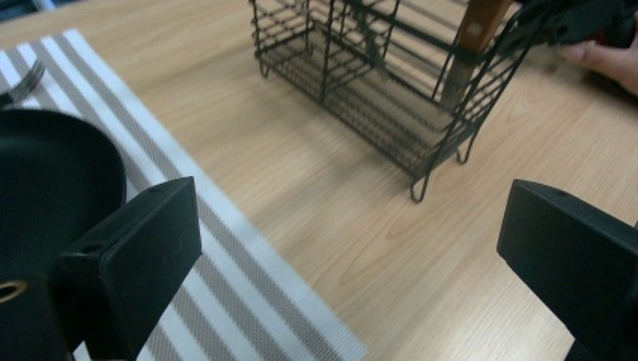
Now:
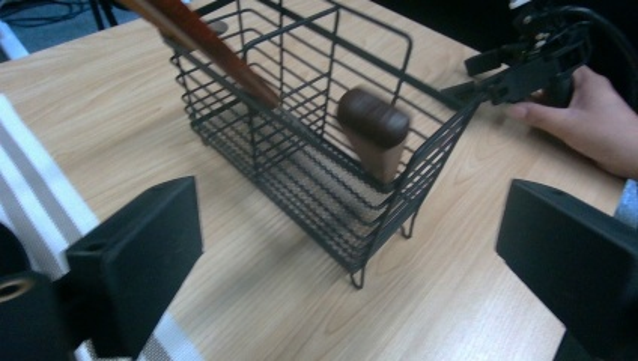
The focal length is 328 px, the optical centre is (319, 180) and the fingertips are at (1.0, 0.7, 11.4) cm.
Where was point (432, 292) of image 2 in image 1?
[488, 210]
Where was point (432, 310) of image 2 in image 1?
[489, 225]
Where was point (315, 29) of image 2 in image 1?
out of view
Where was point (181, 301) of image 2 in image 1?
[250, 204]
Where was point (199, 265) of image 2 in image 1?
[265, 176]
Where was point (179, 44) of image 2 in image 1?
out of view
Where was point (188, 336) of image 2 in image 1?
[260, 231]
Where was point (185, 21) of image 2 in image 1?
out of view
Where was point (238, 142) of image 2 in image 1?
[307, 70]
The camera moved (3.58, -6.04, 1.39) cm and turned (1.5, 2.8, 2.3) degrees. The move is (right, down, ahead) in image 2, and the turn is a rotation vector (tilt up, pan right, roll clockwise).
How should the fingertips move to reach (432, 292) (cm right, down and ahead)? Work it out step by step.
Same point in image 1: (488, 210)
Lens distortion: small
With the camera's turn undone = (488, 210) rotated by (-1.5, -2.8, -2.3) degrees = (470, 212)
Parallax in y = 212 - 292 = -80 px
Pixels from centre = 212 - 180 = 32 px
Depth = (focal length * move down - pixels from centre * move ahead) / parallax = (328 * (-6.04) - 32 * 1.39) / (-80) = (-1981.12 - 44.48) / (-80) = -2025.6 / (-80) = 25.3 cm
Right of the camera ≈ 8.8 cm
Down from the camera ≈ 8.7 cm
Offset = (right, down, depth) - fingertips = (8.8, 8.7, 25.3) - (1.0, 0.7, 11.4) = (7.8, 8.0, 13.9) cm
Between the fingers? no
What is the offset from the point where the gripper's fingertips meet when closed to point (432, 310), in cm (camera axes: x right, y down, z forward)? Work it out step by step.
Same point in image 1: (489, 225)
Lens distortion: small
With the camera's turn undone = (489, 225) rotated by (-1.5, -2.8, -2.3) degrees = (472, 226)
Parallax in y = 226 - 310 = -84 px
Pixels from centre = 226 - 180 = 46 px
Depth = (focal length * move down - pixels from centre * move ahead) / parallax = (328 * (-6.04) - 46 * 1.39) / (-84) = (-1981.12 - 63.94) / (-84) = -2045.06 / (-84) = 24.3 cm
Right of the camera = (x - centre x) * depth / focal length = (432 - 319) * 24.3 / 328 = 8.4 cm
Down from the camera = (y - centre y) * depth / focal length = (310 - 180) * 24.3 / 328 = 9.6 cm
Offset = (right, down, depth) - fingertips = (8.4, 9.6, 24.3) - (1.0, 0.7, 11.4) = (7.4, 8.9, 12.9) cm
Between the fingers? no
